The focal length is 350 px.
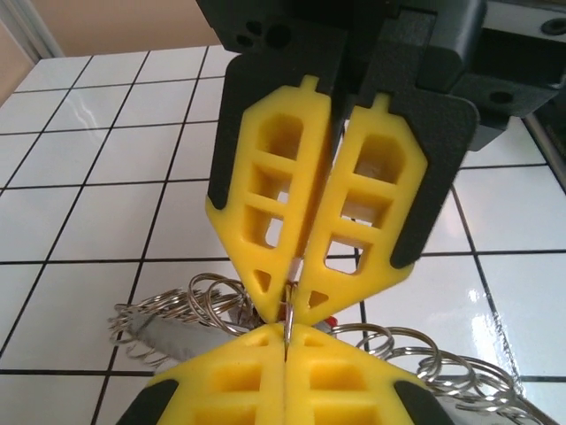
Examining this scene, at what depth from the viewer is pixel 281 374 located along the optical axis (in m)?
0.067

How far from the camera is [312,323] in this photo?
0.093m

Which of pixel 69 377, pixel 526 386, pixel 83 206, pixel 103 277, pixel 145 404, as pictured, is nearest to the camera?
pixel 145 404

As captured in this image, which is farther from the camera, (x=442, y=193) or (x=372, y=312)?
(x=372, y=312)

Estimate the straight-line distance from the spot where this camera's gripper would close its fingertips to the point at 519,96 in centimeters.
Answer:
9.4

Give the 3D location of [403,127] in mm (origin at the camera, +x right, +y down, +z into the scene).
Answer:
(27, -19, 78)

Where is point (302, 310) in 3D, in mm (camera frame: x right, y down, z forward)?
(6, 25, 93)

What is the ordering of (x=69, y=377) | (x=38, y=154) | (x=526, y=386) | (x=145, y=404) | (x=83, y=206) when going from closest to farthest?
(x=145, y=404) < (x=526, y=386) < (x=69, y=377) < (x=83, y=206) < (x=38, y=154)

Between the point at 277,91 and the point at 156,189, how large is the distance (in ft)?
1.085

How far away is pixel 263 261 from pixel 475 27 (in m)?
0.072

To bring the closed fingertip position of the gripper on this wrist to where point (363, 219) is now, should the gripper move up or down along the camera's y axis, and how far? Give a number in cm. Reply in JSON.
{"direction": "up", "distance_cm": 3.3}

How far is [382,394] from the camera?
60 millimetres

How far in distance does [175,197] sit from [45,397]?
0.667ft

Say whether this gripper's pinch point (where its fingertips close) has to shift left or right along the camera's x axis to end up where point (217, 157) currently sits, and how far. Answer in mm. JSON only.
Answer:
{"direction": "left", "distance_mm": 18}

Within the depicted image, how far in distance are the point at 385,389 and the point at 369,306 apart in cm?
23.1

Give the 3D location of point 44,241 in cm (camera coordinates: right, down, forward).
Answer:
(-24.4, 2.8, 35.7)

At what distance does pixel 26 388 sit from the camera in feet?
0.890

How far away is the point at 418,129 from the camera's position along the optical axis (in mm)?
76

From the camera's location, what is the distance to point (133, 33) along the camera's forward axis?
0.608 meters

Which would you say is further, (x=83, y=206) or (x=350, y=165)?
(x=83, y=206)

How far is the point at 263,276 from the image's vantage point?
0.097 meters

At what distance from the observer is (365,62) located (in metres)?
0.086

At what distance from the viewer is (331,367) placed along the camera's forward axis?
0.236 feet

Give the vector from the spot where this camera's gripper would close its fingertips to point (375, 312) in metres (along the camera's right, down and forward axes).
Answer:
(0.074, 0.044, 0.185)

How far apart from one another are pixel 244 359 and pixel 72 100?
0.566m

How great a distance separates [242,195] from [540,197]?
0.349 metres
